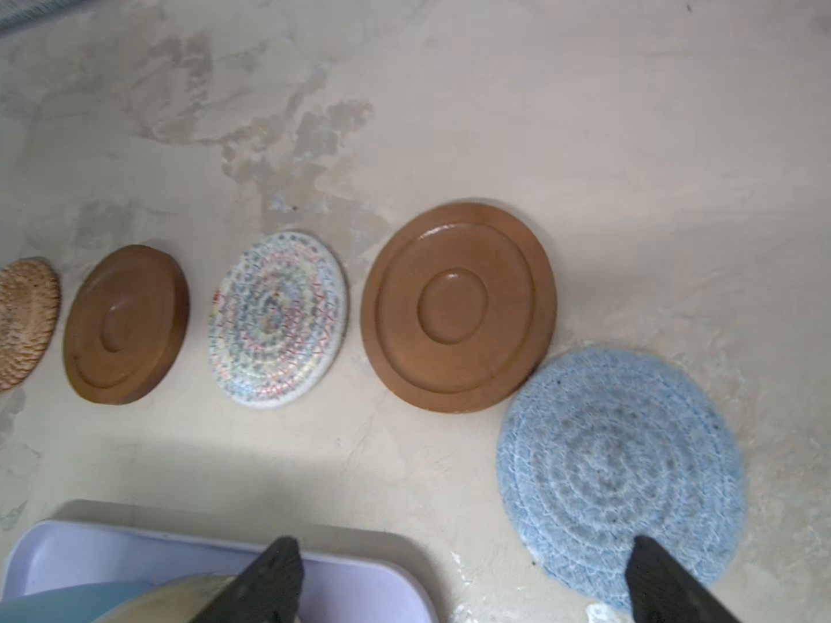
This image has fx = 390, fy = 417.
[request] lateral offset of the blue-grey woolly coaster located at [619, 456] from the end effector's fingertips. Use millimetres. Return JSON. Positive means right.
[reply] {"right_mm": 72}
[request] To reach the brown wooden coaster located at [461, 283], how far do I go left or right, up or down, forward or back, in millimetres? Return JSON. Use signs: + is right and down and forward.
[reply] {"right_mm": -3, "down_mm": -19, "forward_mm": 145}
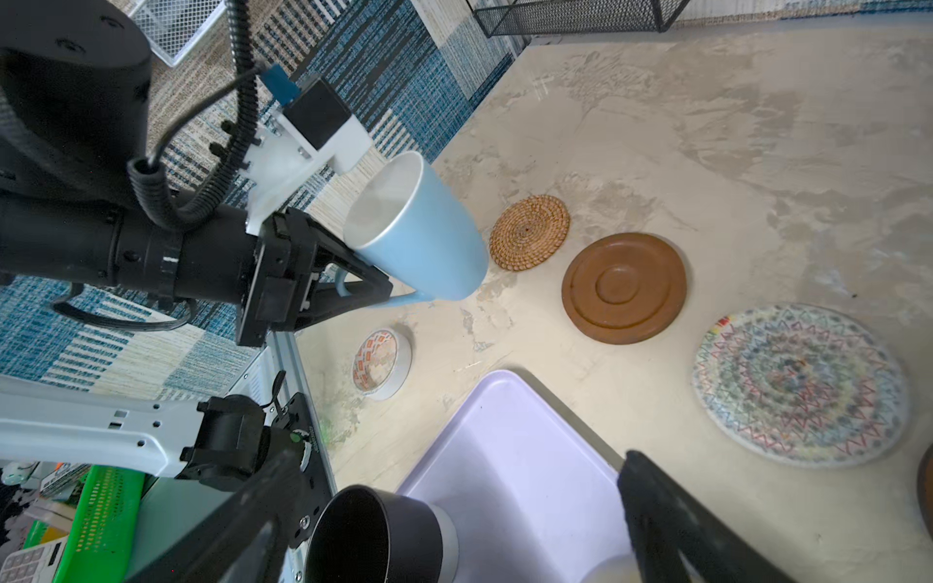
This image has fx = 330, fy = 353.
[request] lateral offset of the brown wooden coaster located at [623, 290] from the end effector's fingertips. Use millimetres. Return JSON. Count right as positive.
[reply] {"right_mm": 156}
